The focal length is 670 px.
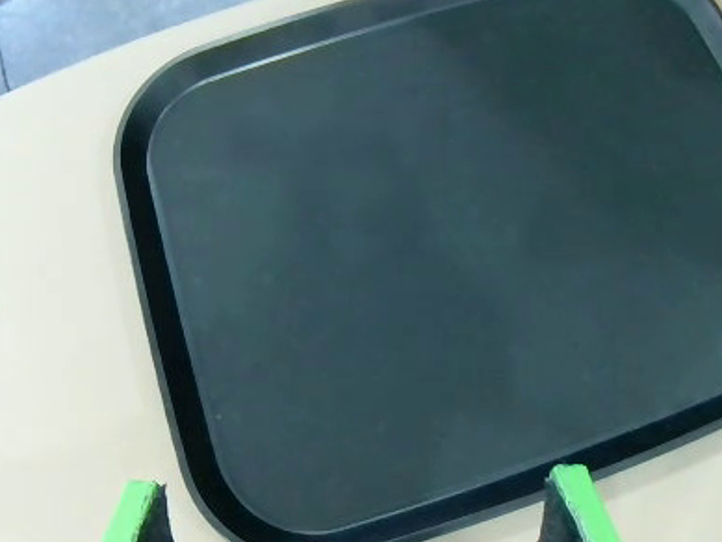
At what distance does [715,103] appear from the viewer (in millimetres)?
326

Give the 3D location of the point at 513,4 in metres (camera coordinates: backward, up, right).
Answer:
(-0.351, 0.150, 0.085)

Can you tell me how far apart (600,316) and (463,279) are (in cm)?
6.7

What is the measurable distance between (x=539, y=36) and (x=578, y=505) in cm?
29.2

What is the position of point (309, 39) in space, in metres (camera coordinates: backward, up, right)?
(-0.350, 0.125, -0.028)

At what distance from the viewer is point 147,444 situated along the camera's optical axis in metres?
0.30

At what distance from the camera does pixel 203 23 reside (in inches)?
14.42

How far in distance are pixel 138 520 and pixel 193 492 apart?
0.557 ft

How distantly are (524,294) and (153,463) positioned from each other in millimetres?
190

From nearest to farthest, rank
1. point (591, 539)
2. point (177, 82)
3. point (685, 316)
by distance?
point (591, 539), point (685, 316), point (177, 82)

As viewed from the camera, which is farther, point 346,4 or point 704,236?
point 346,4

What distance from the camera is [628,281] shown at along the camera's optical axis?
0.988ft

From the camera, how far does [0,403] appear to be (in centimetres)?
30.9

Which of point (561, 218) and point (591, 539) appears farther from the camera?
point (561, 218)

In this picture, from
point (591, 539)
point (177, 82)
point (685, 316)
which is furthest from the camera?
point (177, 82)

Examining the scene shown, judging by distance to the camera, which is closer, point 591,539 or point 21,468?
point 591,539

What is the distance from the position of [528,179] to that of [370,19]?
12.4cm

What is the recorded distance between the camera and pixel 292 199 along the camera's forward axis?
1.062 ft

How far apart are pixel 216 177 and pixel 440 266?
12.0 cm

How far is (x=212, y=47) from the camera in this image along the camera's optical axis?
13.45 inches

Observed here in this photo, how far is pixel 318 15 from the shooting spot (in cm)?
34.6

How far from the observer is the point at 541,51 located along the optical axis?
0.34 metres

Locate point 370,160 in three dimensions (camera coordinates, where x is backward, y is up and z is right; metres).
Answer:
(-0.327, 0.054, 0.005)
